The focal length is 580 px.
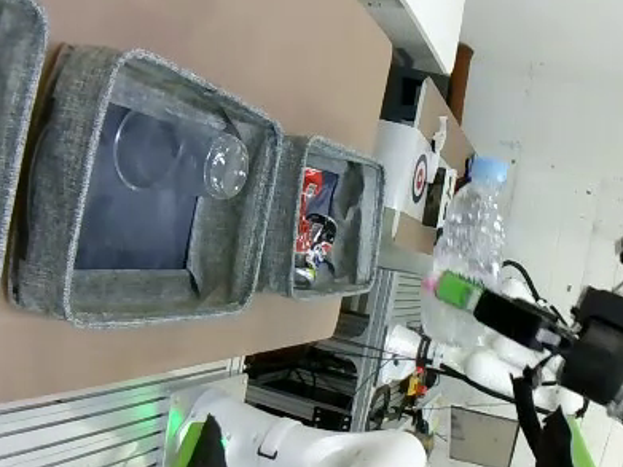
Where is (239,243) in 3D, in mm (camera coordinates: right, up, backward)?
(-83, -10, -663)

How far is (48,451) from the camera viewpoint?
0.67 meters

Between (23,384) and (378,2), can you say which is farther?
(378,2)

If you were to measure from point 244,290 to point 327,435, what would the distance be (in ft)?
1.23

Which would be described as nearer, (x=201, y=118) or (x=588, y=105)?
(x=201, y=118)

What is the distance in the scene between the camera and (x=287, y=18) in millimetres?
757

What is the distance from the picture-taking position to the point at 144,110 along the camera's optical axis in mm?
547

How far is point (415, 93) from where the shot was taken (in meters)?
2.04

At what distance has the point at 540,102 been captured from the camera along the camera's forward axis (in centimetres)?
338.8

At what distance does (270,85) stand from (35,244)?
42.5cm

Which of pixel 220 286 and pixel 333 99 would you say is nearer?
pixel 220 286

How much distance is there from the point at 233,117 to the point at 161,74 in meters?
0.16

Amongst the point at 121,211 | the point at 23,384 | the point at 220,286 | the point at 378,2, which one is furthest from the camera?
the point at 378,2

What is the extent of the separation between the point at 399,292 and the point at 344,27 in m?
1.33

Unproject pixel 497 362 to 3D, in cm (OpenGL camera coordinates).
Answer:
(61.9, -42.5, -182.0)

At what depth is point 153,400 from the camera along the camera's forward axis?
87.5 cm

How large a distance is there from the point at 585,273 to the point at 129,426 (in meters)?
3.02

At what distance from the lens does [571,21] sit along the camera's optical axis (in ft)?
8.64

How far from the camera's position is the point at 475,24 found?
3.06 m

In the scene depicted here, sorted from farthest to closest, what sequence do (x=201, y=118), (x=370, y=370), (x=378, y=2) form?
(x=370, y=370)
(x=378, y=2)
(x=201, y=118)

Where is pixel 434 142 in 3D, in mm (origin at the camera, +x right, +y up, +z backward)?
(476, 360, -2214)

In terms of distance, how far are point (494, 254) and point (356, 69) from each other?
60.7 centimetres

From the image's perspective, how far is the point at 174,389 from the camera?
0.92 meters
